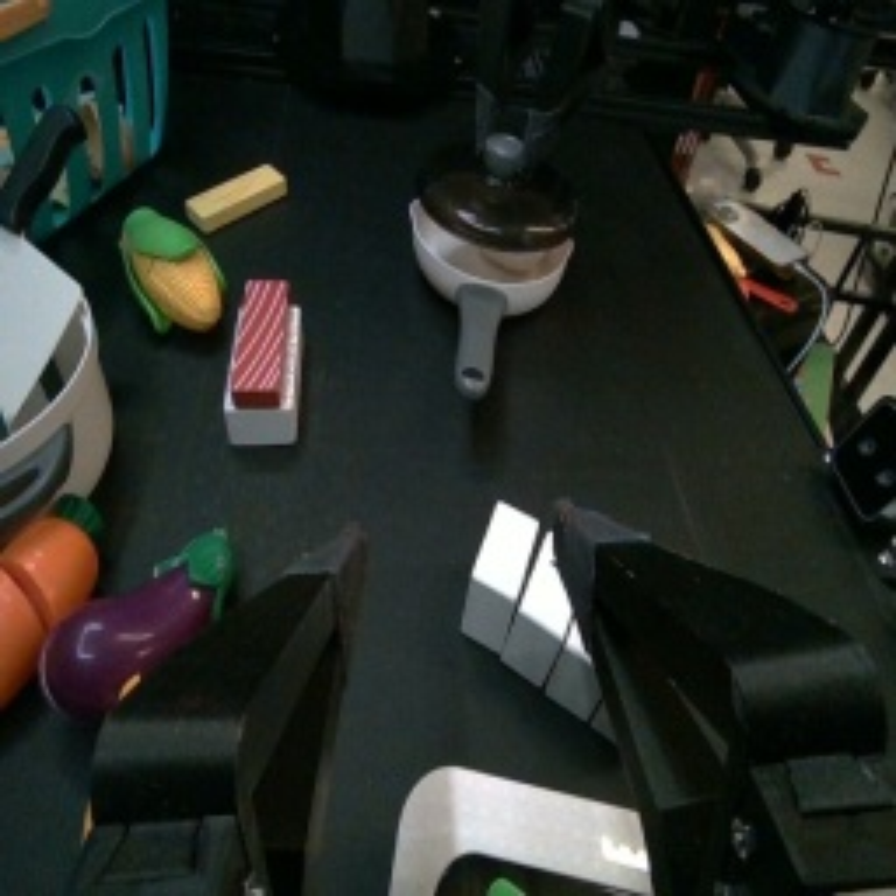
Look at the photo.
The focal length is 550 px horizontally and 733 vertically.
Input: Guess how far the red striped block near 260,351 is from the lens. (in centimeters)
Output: 30 centimeters
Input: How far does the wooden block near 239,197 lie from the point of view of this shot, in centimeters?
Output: 42 centimeters
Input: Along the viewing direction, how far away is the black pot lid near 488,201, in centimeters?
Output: 36 centimeters
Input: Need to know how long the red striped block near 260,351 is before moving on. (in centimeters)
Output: 7 centimeters
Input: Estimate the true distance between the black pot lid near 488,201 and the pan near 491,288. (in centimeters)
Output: 5 centimeters
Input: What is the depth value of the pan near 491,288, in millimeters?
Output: 344 millimeters
